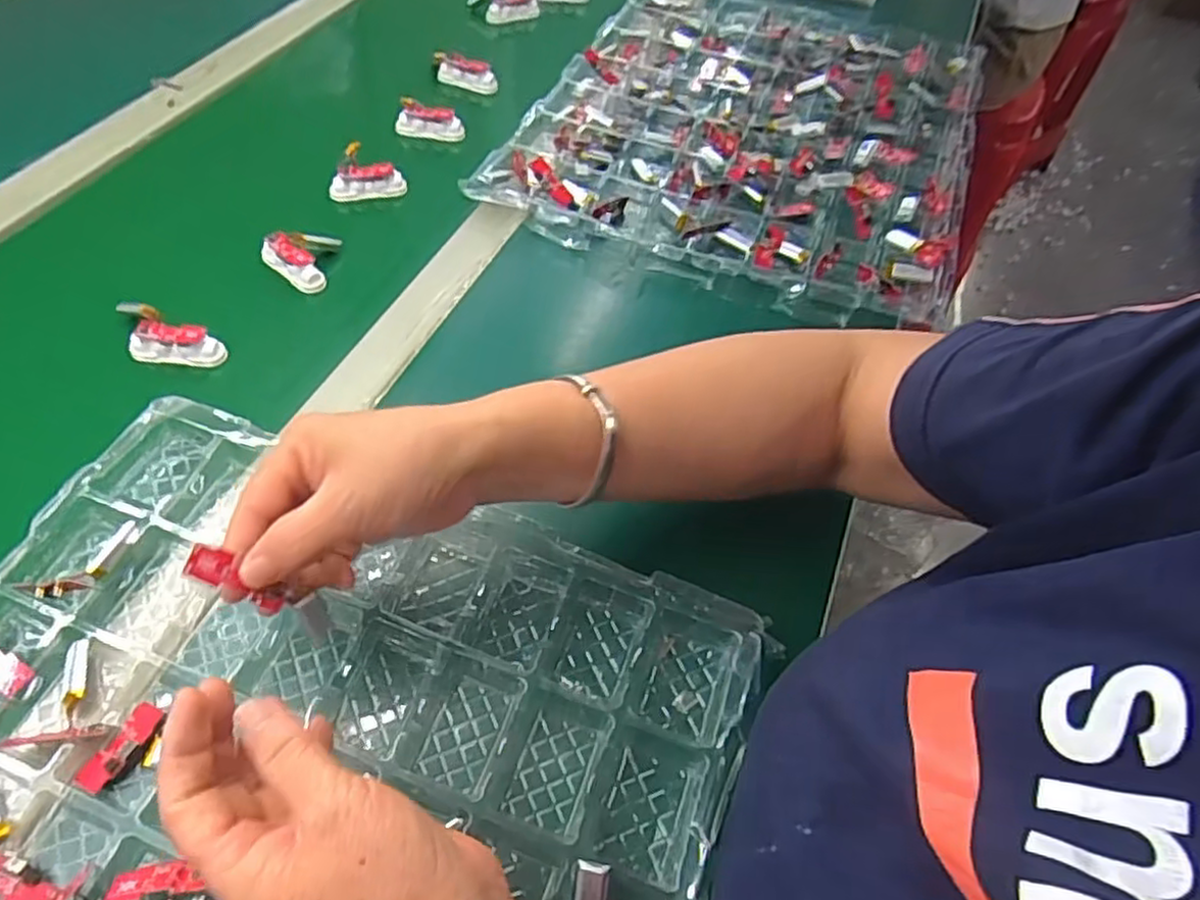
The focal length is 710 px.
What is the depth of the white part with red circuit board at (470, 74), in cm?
70.1
